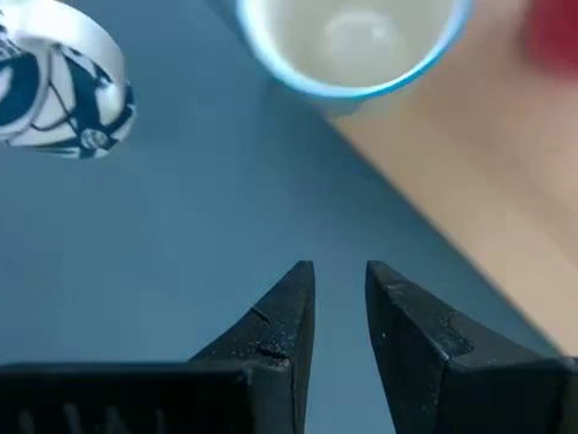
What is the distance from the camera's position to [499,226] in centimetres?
24.1

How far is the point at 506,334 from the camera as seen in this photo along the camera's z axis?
287mm

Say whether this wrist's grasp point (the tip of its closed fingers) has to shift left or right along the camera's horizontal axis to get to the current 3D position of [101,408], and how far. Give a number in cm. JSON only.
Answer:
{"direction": "left", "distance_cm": 3.3}

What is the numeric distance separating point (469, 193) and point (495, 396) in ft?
0.73

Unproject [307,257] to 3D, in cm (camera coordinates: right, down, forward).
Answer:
(1.5, 3.2, 31.2)

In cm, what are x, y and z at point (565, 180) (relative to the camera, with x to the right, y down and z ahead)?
(17.2, -2.3, 23.1)

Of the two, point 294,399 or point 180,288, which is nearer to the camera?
point 294,399

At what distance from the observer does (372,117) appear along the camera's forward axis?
252mm

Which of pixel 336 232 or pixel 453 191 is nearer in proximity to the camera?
pixel 453 191

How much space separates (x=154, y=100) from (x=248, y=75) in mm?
82

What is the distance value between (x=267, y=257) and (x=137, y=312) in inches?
4.93

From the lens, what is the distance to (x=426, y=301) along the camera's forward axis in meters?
0.08

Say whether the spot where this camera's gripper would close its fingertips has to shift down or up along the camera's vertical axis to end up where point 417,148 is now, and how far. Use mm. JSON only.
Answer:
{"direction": "up", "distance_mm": 63}

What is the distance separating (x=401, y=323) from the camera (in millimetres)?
75

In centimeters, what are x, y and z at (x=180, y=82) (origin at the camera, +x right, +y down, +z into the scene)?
(-8.9, -11.0, 32.6)

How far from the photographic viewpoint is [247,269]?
1.057 feet

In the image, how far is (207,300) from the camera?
33.0 centimetres

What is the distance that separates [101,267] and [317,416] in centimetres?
22.3

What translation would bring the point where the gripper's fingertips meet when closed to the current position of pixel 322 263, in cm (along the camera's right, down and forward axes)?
(1.0, 1.8, 20.2)

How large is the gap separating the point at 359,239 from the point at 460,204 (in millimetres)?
85

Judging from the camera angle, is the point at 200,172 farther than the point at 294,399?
Yes

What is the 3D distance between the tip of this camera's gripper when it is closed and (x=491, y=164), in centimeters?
18.0

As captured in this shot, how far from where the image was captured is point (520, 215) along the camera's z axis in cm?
23.8

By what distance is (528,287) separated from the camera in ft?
0.79

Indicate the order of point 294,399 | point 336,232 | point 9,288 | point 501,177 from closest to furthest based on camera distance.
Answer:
point 294,399, point 501,177, point 336,232, point 9,288

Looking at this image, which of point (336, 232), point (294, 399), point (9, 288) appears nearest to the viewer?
point (294, 399)

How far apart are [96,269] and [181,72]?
0.18 meters
